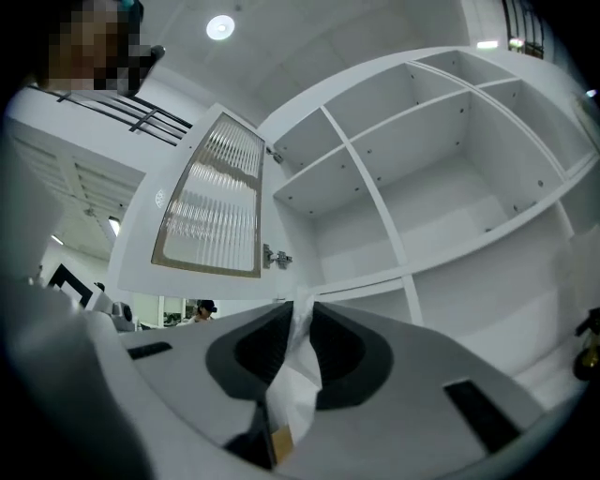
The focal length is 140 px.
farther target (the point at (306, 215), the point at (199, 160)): The point at (306, 215)
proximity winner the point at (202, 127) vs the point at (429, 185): The point at (202, 127)
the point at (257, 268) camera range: 31.4 centimeters
